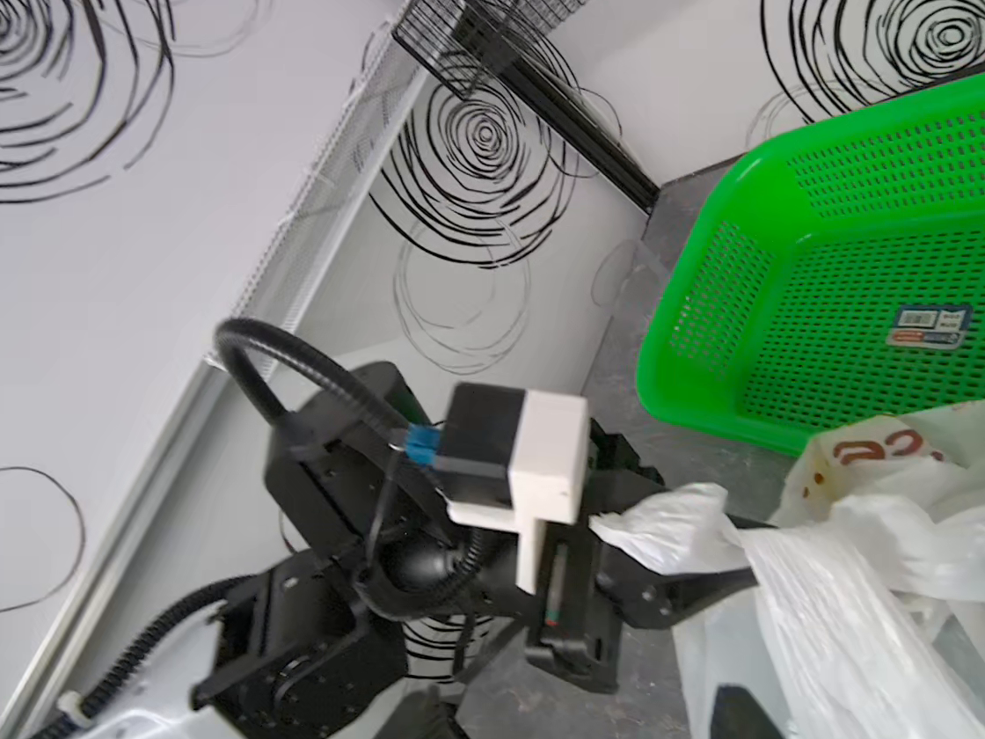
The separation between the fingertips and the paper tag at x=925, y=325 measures 44.4 cm.
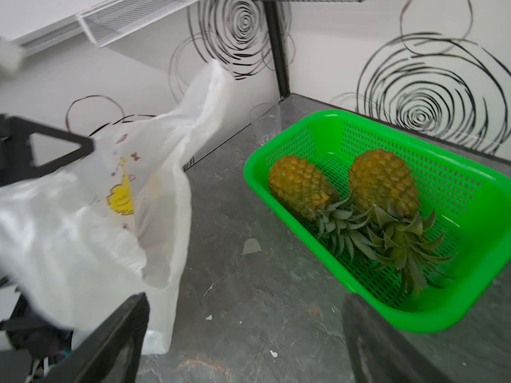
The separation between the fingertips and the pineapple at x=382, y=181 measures 35.5 cm.
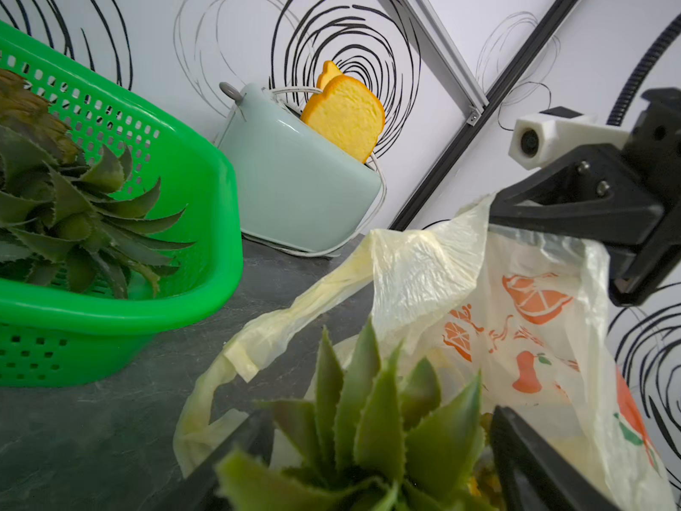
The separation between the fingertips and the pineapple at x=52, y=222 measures 20.7 cm.
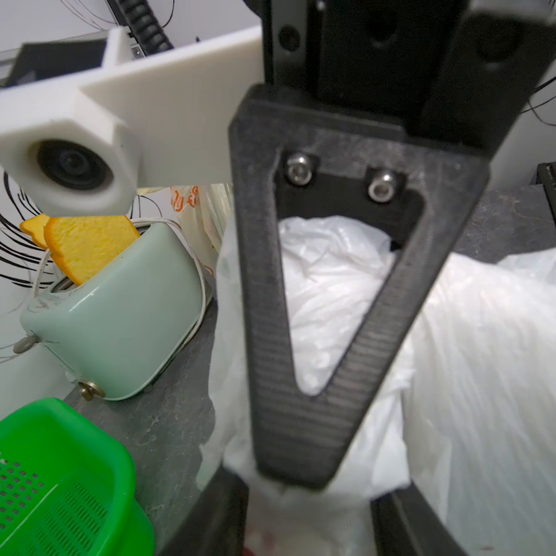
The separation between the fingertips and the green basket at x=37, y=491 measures 45.0 cm.
